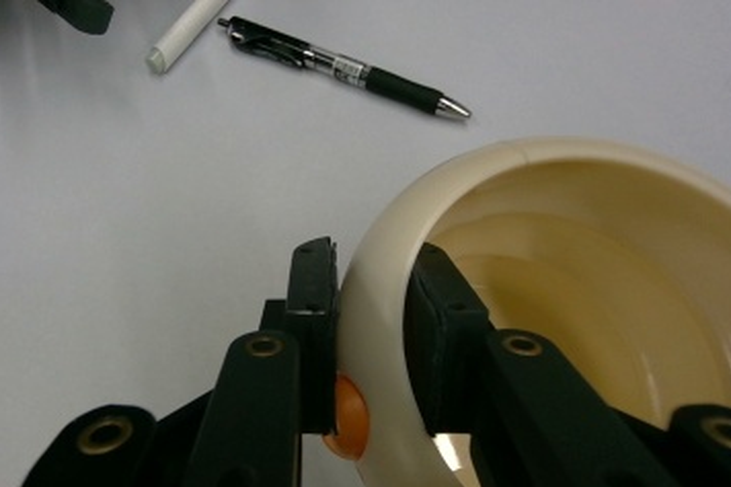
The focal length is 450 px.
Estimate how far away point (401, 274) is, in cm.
7.9
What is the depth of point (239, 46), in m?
0.241
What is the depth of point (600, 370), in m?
0.144
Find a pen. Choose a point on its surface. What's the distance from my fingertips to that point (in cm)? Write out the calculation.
Where the fingertips would meet: at (361, 272), depth ≈ 11.2 cm
Pen: at (261, 42), depth ≈ 23.7 cm
Ahead = object depth - fingertip depth = 23.7 - 11.2 = 12.5 cm
Right of the fingertips ≈ -4.3 cm
Down from the fingertips ≈ -11.5 cm
Distance = √(ahead² + right² + down²) = √(12.5² + (-4.3)² + (-11.5)²) = 17.5 cm
